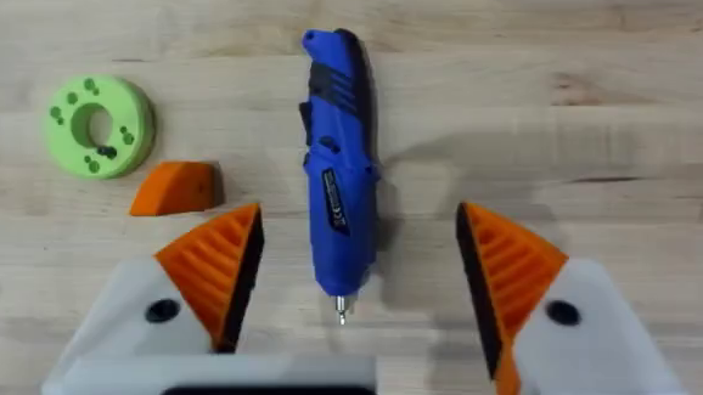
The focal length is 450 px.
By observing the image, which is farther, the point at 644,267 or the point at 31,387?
the point at 31,387

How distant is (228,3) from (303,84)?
0.315 feet

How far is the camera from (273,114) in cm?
37.3

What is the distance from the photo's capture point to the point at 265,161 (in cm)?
37.5

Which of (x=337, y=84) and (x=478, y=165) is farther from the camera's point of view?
(x=478, y=165)

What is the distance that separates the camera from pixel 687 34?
337 millimetres

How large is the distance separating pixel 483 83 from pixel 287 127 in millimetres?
163

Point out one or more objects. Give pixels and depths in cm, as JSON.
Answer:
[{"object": "green disc", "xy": [100, 127], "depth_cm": 38.9}, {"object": "screwdriver", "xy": [336, 161], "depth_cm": 32.7}]

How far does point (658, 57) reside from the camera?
340 millimetres

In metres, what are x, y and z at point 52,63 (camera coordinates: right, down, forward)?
(-0.266, -0.119, 0.393)

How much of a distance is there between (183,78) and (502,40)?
10.53 inches

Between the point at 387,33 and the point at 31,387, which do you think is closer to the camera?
the point at 387,33

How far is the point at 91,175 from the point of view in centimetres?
37.0

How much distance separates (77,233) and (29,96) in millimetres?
131

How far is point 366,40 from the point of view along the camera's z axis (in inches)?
14.30

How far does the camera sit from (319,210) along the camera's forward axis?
0.330 metres

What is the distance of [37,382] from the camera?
0.405m

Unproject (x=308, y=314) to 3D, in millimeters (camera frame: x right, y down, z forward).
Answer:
(-36, 98, 375)
